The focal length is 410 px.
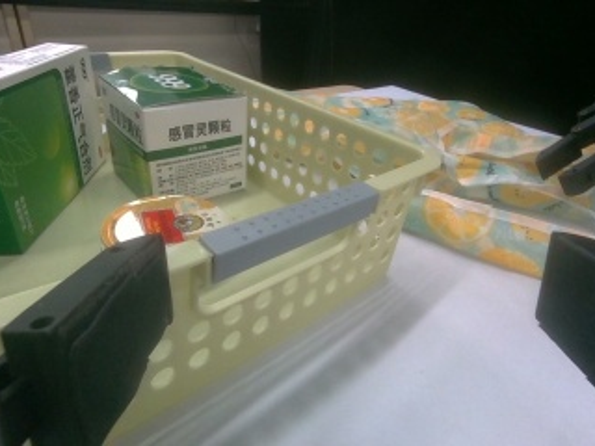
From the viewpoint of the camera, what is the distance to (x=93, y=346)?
0.062 m

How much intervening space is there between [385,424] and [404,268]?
4.47 inches

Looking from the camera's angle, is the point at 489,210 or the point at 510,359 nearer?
the point at 510,359

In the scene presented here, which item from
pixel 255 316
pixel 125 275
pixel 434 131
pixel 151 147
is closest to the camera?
pixel 125 275

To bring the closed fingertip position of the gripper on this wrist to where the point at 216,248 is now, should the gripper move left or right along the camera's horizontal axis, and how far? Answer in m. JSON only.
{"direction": "left", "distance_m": 0.039}

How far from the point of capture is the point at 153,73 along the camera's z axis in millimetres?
305

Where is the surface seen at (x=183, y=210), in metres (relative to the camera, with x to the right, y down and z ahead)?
(-0.070, -0.007, 0.250)

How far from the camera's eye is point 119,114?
0.929 feet

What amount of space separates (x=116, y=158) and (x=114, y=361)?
0.287m

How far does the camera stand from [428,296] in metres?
0.239

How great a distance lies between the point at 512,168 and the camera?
0.362 metres

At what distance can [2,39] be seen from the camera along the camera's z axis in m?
1.232

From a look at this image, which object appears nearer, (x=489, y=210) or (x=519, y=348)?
(x=519, y=348)

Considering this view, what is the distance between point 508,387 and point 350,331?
0.080 meters

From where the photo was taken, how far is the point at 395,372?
190 mm

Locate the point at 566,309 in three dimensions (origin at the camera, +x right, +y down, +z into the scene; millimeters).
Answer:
(56, 18, 82)

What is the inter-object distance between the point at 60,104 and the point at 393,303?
24.8cm

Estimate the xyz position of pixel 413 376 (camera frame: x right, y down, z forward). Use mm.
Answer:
(55, 73, 189)

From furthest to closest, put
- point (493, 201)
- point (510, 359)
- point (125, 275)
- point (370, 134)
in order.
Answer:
point (493, 201) > point (370, 134) > point (510, 359) > point (125, 275)

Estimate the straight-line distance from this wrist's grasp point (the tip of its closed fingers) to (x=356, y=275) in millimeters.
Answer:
109

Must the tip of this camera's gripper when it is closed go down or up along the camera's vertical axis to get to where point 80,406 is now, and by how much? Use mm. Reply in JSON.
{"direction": "down", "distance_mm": 19}

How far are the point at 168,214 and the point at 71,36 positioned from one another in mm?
1436

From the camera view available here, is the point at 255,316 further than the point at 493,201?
No

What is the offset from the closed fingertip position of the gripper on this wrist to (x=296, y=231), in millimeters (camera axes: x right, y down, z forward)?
(-15, -5, 26)

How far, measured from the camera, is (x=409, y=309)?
22.9cm

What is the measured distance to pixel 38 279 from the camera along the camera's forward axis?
0.730ft

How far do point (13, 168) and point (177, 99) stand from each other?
10.0 cm
